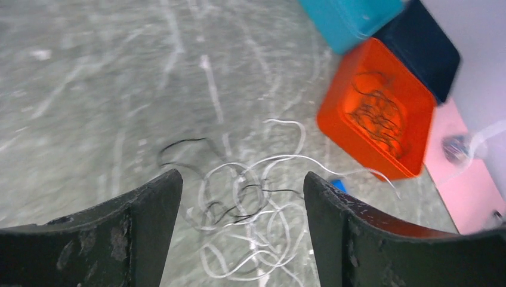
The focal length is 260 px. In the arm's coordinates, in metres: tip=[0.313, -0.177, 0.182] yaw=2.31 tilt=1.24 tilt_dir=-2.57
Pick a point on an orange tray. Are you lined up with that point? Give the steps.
Orange tray: pixel (378, 106)
Spot straight below the gripper: (182, 201)
Gap right in the image ≈ 0.344 m
Gap up in the image ≈ 0.191 m
Image right, in the arm's axes = (cos(yaw), sin(yaw)) = (cos(2.31), sin(2.31)) = (-0.674, 0.739)
Image up, in the arm's axes = (-sin(yaw), cos(yaw)) = (-0.739, -0.674)
Move = gap right × image right + gap up × image up = 0.344 × (-0.674, 0.739) + 0.191 × (-0.739, -0.674) = (-0.373, 0.125) m
New position = tip + move = (0.313, -0.177) + (-0.373, 0.125) = (-0.060, -0.052) m
Distance to move = √((-0.373)² + 0.125²) = 0.393 m
Lined up (within 0.02 m)? 0.393 ≥ 0.02, so no
